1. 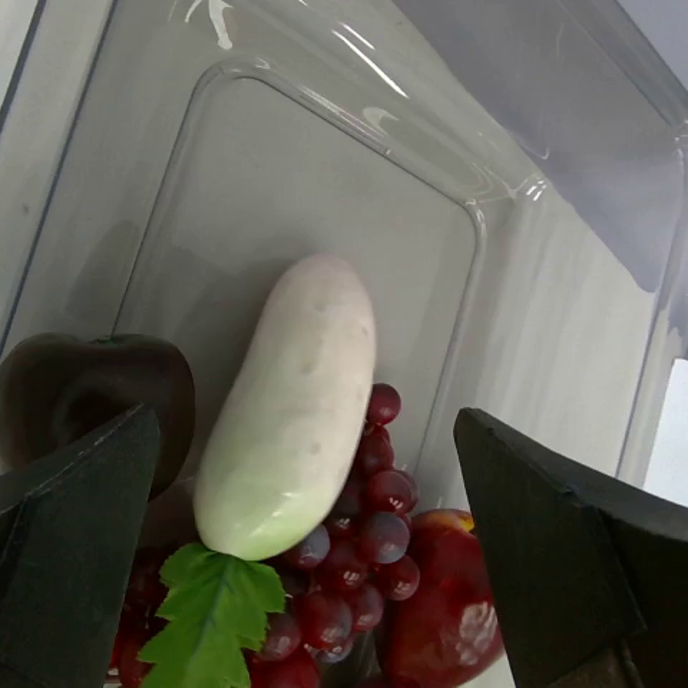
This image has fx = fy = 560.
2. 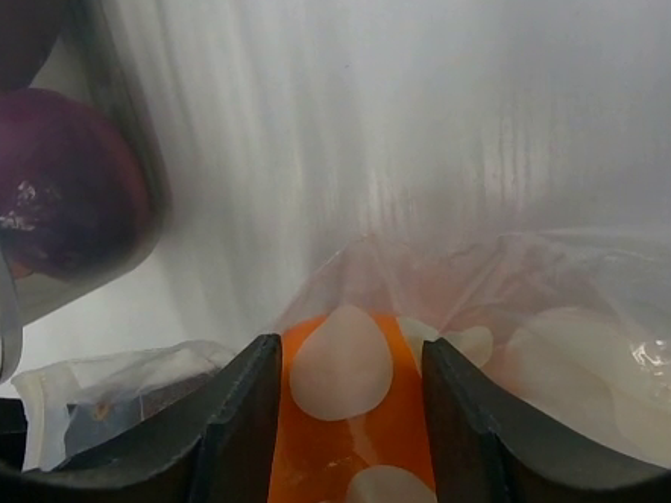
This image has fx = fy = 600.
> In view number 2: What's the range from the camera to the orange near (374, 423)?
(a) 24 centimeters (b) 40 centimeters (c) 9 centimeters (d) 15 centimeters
d
